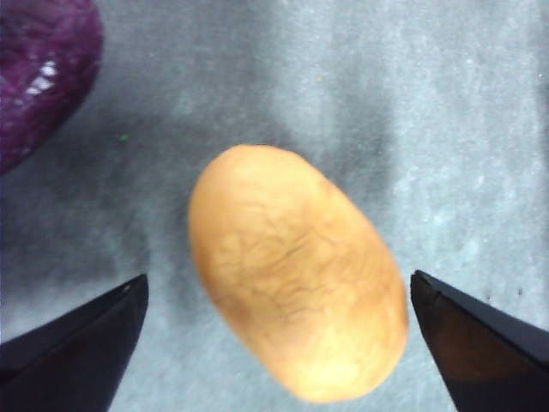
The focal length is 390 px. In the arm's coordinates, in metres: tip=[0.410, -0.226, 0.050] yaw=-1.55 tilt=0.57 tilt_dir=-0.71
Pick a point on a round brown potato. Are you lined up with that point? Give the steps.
Round brown potato: at (296, 269)
Spot straight below the gripper: (280, 285)
Gap right in the picture ≈ -0.006 m (as if seen from straight overhead; perspective puts the point's pixel right of the landing spot)
Gap up in the picture ≈ 0.008 m
Picture right, in the arm's axes = (cos(yaw), sin(yaw)) = (cos(-1.55), sin(-1.55)) = (0.021, -1.000)
Picture up, in the arm's axes = (-sin(yaw), cos(yaw)) = (1.000, 0.021)
Move = gap right × picture right + gap up × picture up = -0.006 × (0.021, -1.000) + 0.008 × (1.000, 0.021) = (0.008, 0.006) m
Target = tip + move = (0.410, -0.226) + (0.008, 0.006) = (0.418, -0.220) m
Length of the move = √(0.008² + 0.006²) = 0.010 m
Lined up (within 0.02 m)? 0.010 < 0.02, so yes
